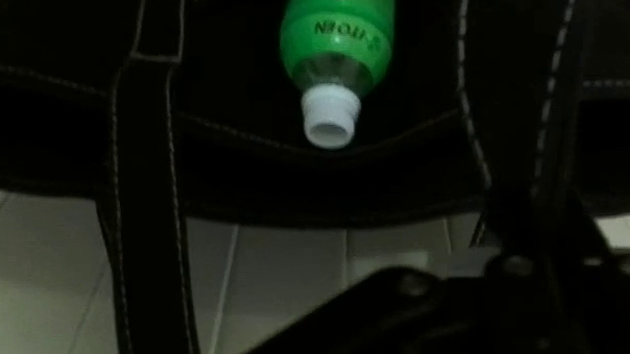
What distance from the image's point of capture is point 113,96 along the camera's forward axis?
38.3 cm

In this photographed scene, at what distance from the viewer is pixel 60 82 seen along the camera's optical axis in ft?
1.273

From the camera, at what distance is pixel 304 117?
41.7 cm

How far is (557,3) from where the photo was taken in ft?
0.515

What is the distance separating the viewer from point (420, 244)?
1.953 feet

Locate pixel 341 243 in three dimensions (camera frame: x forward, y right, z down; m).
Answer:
(0.588, 0.021, 0.052)

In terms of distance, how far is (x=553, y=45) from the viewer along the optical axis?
0.154 m

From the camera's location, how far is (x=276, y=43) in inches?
17.21

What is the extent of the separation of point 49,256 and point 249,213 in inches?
7.69

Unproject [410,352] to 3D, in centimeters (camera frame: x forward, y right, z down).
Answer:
(11.8, 1.5, 2.7)

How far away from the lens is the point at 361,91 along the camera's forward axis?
1.342ft

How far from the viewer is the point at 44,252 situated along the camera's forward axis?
547mm

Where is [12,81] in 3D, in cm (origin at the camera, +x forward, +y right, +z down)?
(39.2, -14.9, -4.8)
